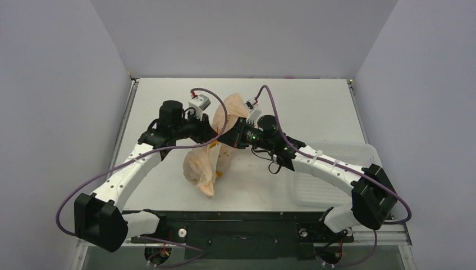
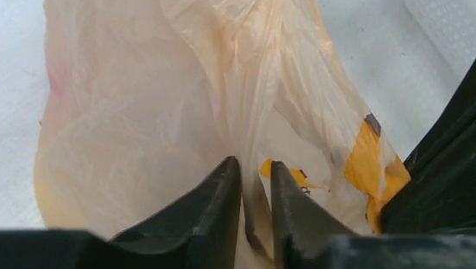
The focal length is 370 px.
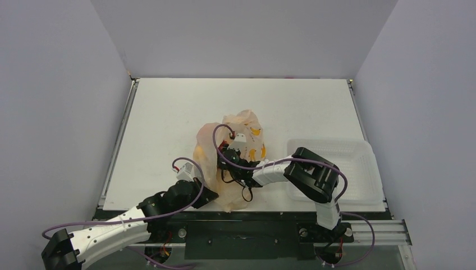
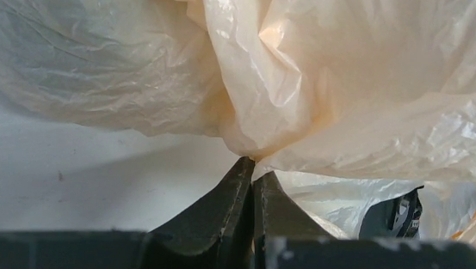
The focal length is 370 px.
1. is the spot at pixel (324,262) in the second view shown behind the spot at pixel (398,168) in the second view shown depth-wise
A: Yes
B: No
B
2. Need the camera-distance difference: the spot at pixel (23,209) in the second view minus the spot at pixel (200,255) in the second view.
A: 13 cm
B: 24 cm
B
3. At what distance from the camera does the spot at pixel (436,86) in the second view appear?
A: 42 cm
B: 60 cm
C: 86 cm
A
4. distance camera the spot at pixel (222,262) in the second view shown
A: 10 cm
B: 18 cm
A
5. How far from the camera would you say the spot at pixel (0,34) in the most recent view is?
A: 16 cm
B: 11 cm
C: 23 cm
B
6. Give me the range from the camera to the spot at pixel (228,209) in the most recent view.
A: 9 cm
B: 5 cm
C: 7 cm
A
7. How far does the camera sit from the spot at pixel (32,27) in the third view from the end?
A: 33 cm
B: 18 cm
A
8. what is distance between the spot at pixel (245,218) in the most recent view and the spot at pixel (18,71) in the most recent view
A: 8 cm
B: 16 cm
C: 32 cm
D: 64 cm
A
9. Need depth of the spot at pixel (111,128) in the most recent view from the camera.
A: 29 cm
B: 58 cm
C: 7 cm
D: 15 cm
D
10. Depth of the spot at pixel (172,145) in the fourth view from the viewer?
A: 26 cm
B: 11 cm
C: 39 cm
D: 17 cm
D
